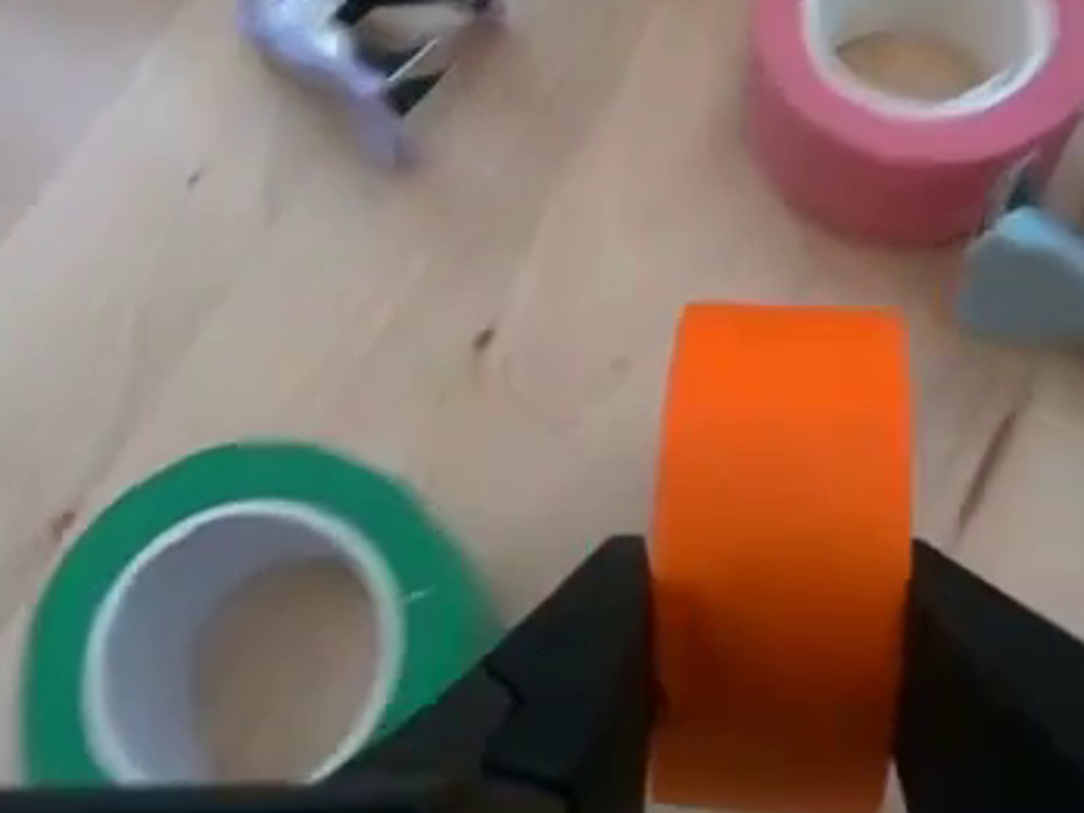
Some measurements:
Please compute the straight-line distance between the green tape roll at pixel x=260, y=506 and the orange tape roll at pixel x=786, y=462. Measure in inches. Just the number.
3.2
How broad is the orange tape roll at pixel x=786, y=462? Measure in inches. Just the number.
0.9
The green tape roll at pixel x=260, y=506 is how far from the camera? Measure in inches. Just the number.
5.6
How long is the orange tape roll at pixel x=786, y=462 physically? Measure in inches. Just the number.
2.1
